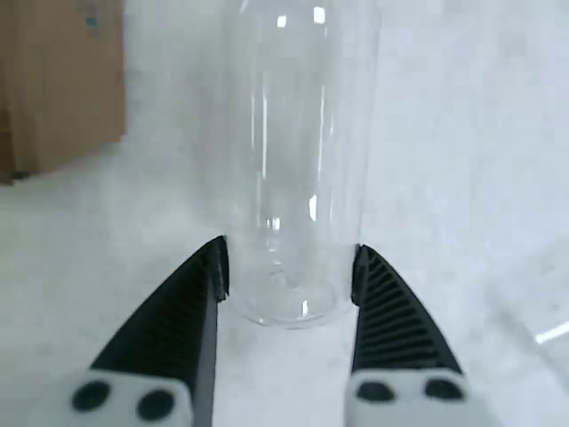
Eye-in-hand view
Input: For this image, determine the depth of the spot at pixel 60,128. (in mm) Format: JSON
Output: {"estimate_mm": 96}
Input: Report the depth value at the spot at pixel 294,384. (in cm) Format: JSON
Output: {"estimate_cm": 18.8}
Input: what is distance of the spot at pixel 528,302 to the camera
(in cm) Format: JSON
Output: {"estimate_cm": 16.9}
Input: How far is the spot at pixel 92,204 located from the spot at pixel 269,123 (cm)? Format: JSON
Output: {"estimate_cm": 7.7}
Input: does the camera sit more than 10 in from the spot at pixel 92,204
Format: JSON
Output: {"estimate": false}
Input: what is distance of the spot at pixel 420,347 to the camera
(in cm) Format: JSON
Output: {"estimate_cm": 9.0}
